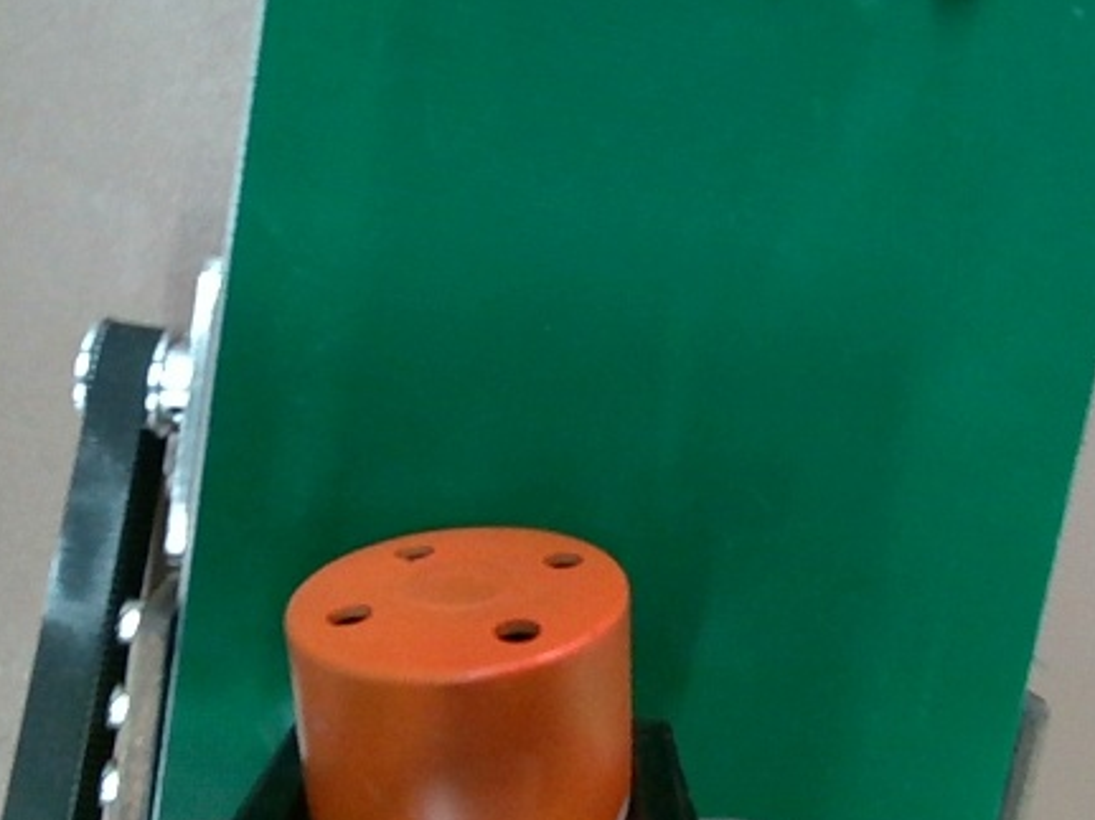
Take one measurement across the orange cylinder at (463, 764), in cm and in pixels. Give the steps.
True span: about 4.2 cm
Opposite edges: (306, 764), (631, 764)
Span in pixels = 631 - 306 = 325 px
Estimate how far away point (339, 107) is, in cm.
15.3
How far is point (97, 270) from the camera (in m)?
0.214
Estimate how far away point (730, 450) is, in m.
0.166
